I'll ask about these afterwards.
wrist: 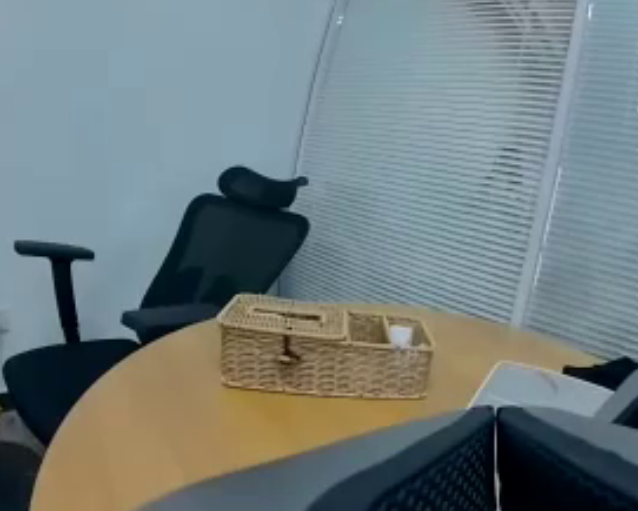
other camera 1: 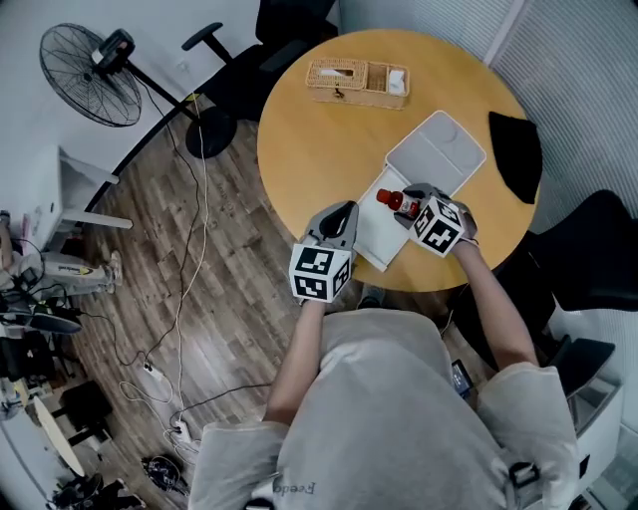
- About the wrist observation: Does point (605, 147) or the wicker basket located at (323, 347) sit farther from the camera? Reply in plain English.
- Of point (605, 147) and the wicker basket located at (323, 347), the camera is farther from point (605, 147).
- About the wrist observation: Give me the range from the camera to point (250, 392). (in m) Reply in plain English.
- The distance between the lens and point (250, 392) is 0.514 m.
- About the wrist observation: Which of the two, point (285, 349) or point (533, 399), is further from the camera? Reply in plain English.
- Given point (285, 349) and point (533, 399), the farther one from the lens is point (285, 349).
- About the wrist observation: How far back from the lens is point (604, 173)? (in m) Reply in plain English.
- Point (604, 173) sits 0.637 m from the camera.
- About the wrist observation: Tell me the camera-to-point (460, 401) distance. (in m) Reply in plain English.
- Looking through the camera, point (460, 401) is about 0.502 m away.
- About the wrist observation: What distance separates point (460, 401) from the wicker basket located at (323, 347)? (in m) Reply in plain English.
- A string stretched from point (460, 401) to the wicker basket located at (323, 347) would measure 0.226 m.
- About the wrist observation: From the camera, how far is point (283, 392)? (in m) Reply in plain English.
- Point (283, 392) sits 0.514 m from the camera.
